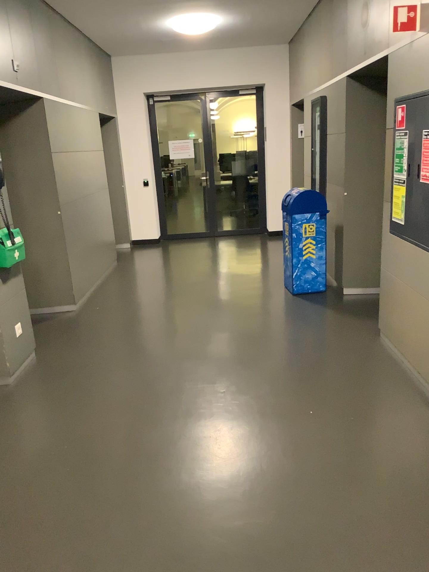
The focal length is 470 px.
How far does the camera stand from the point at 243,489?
2.21 meters

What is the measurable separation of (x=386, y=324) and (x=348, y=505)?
190 centimetres

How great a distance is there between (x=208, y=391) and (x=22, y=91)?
2786 millimetres

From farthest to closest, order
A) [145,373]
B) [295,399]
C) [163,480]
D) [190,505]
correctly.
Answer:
1. [145,373]
2. [295,399]
3. [163,480]
4. [190,505]

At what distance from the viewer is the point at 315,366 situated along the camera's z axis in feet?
11.0

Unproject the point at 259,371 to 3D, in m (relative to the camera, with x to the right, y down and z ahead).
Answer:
(0.32, 0.64, 3.35)

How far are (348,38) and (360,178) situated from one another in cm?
122

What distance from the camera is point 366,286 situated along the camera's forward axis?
4797 millimetres

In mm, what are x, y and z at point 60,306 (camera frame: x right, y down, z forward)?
(-1589, 274, 4922)

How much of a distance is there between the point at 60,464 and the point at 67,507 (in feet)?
1.10

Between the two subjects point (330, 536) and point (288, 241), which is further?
point (288, 241)

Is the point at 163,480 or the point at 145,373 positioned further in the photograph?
the point at 145,373

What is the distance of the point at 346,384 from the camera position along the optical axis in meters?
3.08

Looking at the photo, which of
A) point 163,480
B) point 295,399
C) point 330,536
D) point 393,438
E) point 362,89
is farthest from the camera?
point 362,89

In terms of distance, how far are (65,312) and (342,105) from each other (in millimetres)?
3375

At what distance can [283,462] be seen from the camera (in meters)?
2.38

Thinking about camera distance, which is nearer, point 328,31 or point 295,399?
point 295,399

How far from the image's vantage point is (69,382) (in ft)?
11.1

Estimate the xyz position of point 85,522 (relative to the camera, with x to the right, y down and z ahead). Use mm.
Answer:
(-561, 1061, 2070)

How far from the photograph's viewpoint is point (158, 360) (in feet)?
11.9

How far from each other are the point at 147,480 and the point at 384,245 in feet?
8.06

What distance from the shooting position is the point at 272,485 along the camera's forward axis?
7.31 ft

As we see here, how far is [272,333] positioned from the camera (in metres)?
4.00
